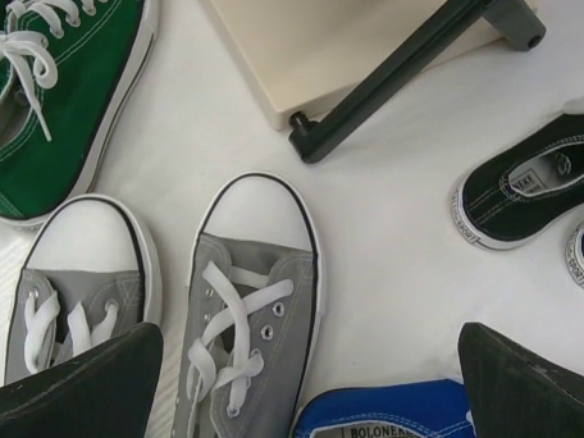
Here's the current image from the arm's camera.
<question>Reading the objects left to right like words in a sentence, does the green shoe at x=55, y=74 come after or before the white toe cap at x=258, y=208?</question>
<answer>Before</answer>
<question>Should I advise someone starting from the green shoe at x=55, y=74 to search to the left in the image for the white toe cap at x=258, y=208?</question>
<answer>No</answer>
